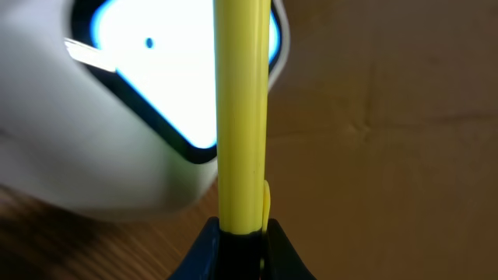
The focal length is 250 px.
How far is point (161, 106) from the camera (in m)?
0.083
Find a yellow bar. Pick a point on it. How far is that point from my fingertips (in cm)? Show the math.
Where the fingertips would meet: pixel (246, 231), depth ≈ 9.5 cm
Yellow bar: pixel (241, 15), depth ≈ 5.5 cm
Forward = object depth - fingertip depth = 5.5 - 9.5 = -4.0 cm
Right of the fingertips ≈ -0.1 cm
Down from the fingertips ≈ -6.2 cm
Straight-line distance = √(forward² + right² + down²) = √((-4.0)² + (-0.1)² + (-6.2)²) = 7.4 cm
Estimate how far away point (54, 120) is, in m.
0.064
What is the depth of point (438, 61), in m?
0.156
